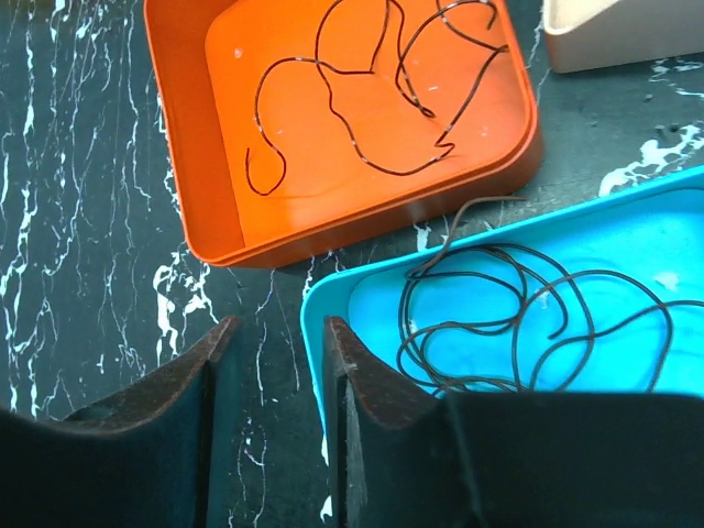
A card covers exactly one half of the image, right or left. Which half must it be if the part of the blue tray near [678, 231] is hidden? right
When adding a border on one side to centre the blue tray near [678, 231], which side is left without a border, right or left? left
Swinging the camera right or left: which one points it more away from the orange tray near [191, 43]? right
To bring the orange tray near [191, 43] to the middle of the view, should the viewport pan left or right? left
